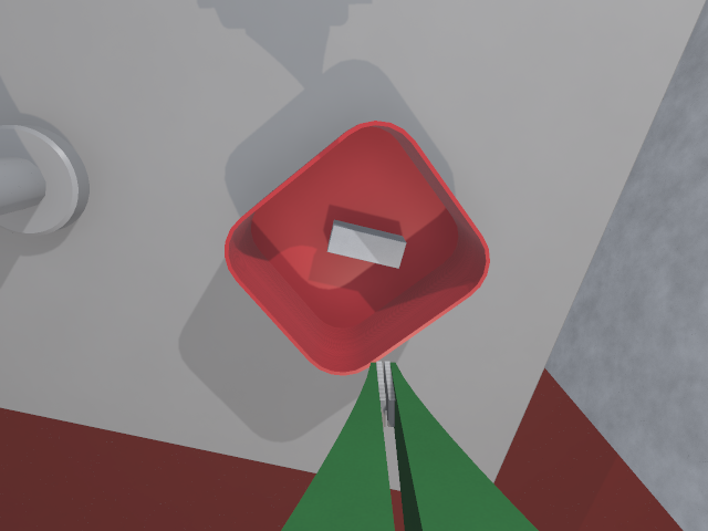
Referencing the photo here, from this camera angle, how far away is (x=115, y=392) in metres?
0.443

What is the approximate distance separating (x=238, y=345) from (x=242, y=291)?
0.056 meters

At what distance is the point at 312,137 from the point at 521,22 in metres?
0.190

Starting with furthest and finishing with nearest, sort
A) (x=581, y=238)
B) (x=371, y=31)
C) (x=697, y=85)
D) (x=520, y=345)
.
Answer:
(x=697, y=85), (x=520, y=345), (x=581, y=238), (x=371, y=31)

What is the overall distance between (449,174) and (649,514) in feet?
5.460

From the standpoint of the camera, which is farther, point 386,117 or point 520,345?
point 520,345

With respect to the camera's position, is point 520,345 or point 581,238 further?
point 520,345

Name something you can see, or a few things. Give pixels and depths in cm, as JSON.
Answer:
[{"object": "block", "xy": [366, 243], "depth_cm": 37.6}, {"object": "bin", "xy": [345, 291], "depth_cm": 41.6}]

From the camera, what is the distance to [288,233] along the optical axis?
39.9cm

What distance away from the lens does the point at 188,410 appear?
451 mm

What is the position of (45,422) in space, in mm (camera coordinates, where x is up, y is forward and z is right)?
(-460, 1321, -905)

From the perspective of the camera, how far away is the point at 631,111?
378 mm

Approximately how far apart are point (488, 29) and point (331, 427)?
1.284ft

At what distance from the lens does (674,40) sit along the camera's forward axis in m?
0.363

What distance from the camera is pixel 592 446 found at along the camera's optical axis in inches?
54.76

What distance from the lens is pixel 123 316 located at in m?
0.421

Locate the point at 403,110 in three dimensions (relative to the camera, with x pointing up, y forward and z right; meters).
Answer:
(0.129, 0.374, 0.041)

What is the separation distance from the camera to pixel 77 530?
1.438m
